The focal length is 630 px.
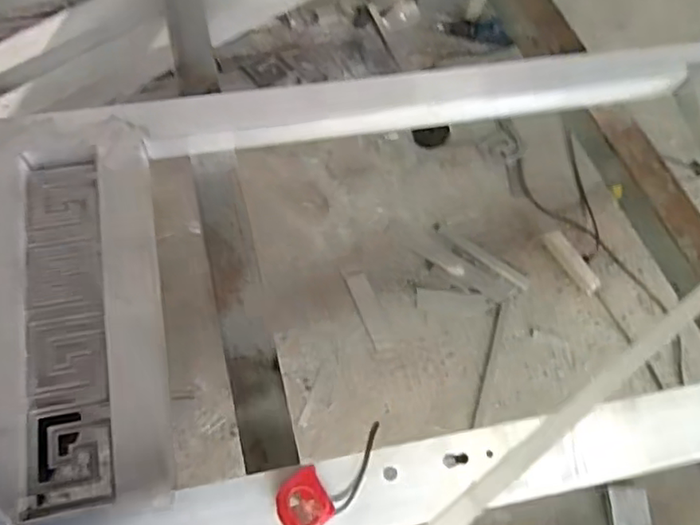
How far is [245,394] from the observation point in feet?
3.129

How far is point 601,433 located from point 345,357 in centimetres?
65.5

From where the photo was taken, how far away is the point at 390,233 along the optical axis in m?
1.564

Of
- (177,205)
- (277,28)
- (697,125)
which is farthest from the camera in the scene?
(277,28)

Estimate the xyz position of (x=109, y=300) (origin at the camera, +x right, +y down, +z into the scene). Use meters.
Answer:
(-0.368, 0.057, 0.951)

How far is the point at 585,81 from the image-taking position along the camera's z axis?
116.4 cm

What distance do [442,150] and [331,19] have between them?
513 mm

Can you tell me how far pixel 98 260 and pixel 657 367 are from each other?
125.3cm

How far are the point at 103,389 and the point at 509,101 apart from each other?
0.833m

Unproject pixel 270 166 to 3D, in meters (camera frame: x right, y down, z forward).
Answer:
(-0.204, -0.247, 1.582)

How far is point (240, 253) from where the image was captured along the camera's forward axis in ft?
3.293

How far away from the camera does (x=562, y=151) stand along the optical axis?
5.559 feet

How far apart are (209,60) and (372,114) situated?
0.347 m

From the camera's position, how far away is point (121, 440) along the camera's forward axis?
877mm

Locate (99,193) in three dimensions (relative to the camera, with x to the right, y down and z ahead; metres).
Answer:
(-0.402, -0.112, 0.990)

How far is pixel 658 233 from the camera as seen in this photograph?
1.215 meters

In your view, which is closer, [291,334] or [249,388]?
[249,388]

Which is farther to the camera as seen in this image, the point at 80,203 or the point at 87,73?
the point at 87,73

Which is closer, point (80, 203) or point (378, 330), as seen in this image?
point (80, 203)

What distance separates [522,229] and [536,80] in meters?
0.561

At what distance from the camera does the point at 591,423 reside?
930 millimetres

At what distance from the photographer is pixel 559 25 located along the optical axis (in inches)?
55.09

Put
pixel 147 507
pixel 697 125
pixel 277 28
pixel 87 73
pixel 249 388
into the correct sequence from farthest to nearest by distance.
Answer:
pixel 277 28, pixel 87 73, pixel 697 125, pixel 249 388, pixel 147 507
